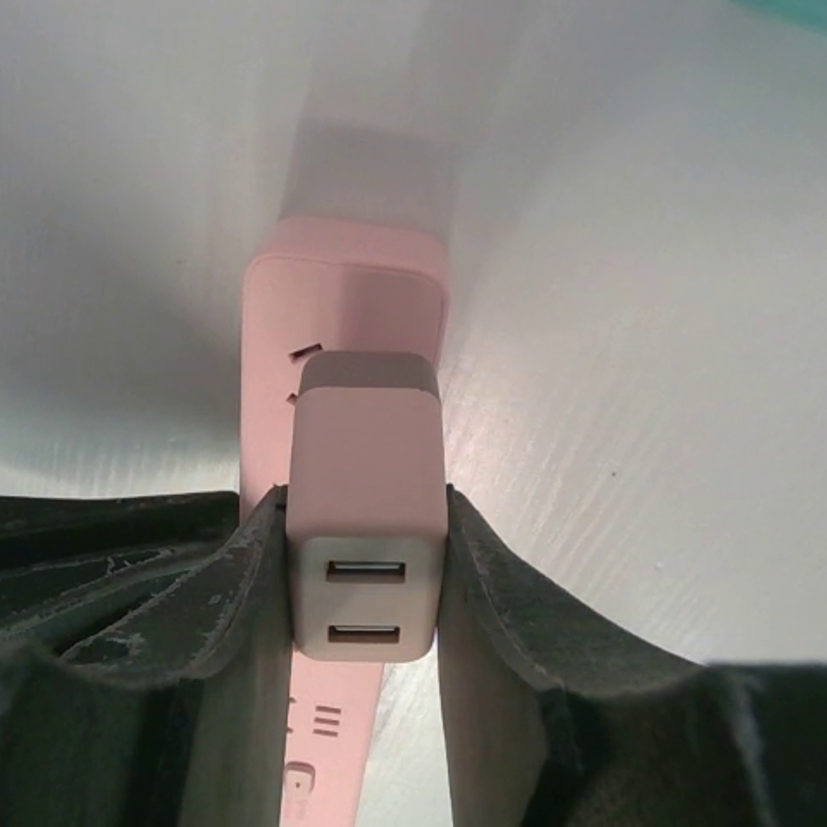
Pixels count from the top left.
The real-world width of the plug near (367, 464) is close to 1.0 inches.
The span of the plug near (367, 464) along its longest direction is 2.1 inches.
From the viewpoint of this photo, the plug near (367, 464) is 4.8 inches away.
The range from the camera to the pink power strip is 6.0 inches.
